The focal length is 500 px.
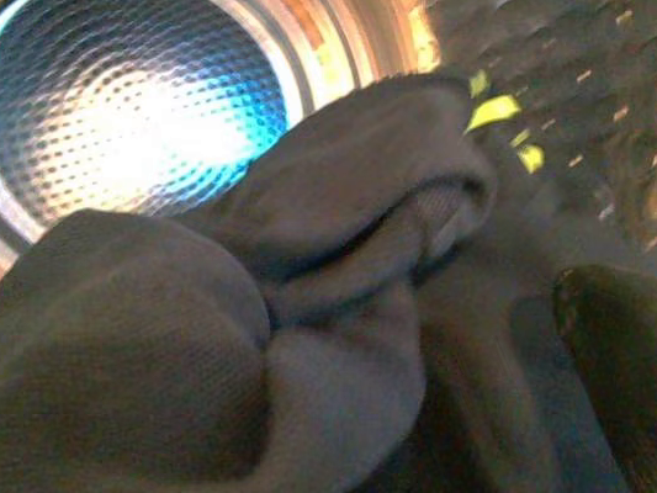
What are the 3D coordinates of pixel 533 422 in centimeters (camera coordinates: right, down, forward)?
(3.4, 2.9, 8.3)

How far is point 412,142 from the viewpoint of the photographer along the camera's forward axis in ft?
0.329

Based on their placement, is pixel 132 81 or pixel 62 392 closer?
pixel 62 392

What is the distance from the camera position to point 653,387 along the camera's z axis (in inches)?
2.56

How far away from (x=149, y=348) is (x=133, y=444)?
0.43 inches

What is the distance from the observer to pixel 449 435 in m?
0.083

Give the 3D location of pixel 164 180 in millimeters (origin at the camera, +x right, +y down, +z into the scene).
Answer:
(-167, -67, 515)

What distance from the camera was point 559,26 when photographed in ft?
1.129

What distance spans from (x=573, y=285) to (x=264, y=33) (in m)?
0.526

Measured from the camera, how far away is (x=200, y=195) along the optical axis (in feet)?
1.716

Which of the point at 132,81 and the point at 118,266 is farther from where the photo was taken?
the point at 132,81

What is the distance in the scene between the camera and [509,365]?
0.294ft

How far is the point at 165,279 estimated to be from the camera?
69mm

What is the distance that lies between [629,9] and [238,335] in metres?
0.339

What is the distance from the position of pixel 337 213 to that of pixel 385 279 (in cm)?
1.5

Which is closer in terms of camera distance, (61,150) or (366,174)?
(366,174)

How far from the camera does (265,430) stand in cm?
6.4

